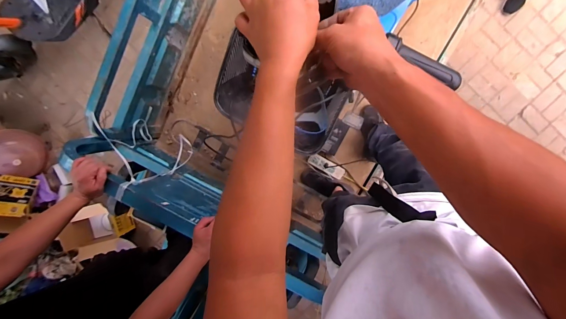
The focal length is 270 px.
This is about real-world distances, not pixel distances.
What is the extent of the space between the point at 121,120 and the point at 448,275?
118.1cm

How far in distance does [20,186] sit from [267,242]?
2.28 metres

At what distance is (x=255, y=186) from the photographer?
269 millimetres

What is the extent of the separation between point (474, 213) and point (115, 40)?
3.523 feet

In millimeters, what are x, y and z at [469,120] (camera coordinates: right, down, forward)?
(167, -35, 241)

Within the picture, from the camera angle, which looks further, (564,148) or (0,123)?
(0,123)

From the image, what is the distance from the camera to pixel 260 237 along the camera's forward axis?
275 millimetres

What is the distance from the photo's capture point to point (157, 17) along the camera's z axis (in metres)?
0.99

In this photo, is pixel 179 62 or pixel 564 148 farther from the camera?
pixel 564 148

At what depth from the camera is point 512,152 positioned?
226 mm

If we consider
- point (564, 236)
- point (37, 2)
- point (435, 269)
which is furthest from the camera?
point (37, 2)

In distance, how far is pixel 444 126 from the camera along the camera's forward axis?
247 mm

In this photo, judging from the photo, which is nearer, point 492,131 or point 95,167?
point 492,131

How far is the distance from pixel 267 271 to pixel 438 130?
21.6 cm

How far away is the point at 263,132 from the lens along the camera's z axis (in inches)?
10.74

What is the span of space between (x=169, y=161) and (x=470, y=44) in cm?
191.9

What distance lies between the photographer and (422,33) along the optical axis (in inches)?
47.85

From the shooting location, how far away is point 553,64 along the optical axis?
167.3cm

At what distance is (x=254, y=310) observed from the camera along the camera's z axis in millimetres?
252

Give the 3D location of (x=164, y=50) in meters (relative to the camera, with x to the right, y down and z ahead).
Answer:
(-0.493, -0.452, 1.120)

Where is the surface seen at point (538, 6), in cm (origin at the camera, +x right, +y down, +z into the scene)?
(154.4, -92.3, 162.6)

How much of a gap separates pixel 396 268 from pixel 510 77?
6.619 feet

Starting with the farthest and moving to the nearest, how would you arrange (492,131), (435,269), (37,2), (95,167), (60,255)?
(60,255) → (37,2) → (95,167) → (435,269) → (492,131)
